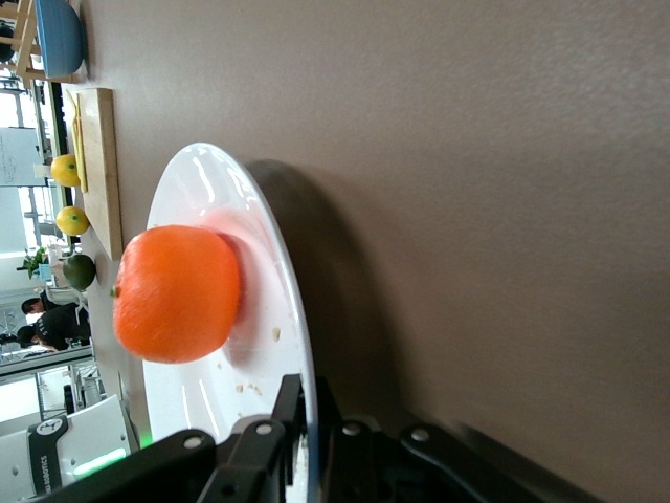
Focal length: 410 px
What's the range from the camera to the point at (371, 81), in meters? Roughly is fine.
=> Around 0.13 meters
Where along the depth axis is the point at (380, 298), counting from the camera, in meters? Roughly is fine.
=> Around 0.14 meters
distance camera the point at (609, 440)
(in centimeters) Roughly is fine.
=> Around 9 centimeters
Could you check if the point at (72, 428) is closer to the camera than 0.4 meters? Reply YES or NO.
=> NO
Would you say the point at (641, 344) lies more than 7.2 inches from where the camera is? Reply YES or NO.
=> NO
